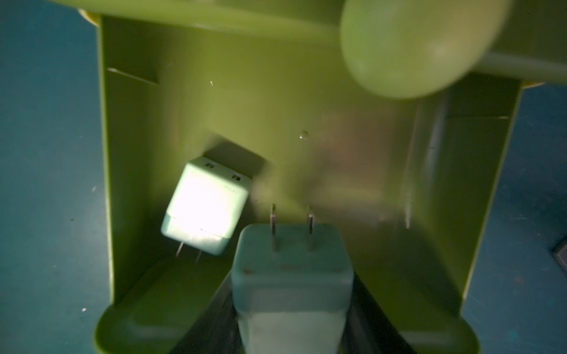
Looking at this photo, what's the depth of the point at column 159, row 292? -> 11.5 cm or so.
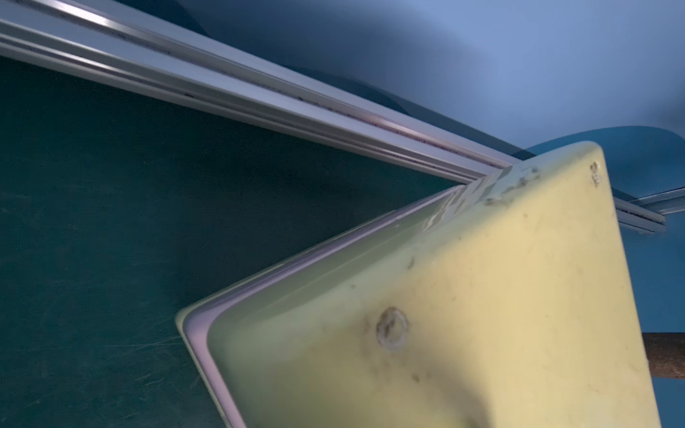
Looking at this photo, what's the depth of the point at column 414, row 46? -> 27.0 cm or so.
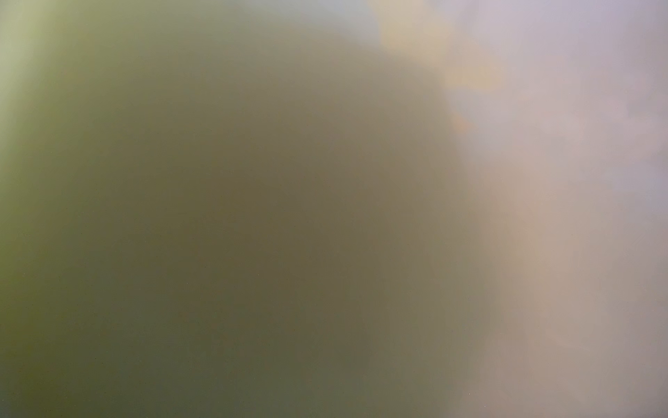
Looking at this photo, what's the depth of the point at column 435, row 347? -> 5.6 cm or so.
